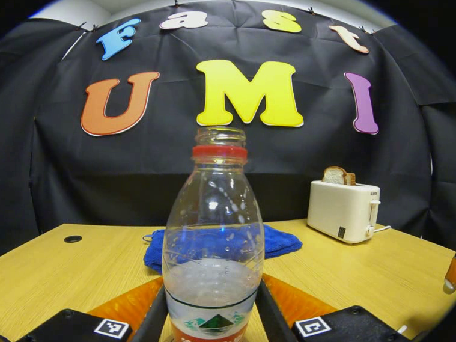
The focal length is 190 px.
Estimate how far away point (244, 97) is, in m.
0.492
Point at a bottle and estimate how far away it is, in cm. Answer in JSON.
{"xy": [212, 256], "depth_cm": 9.1}
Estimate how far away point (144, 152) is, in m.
0.512
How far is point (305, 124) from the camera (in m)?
0.514
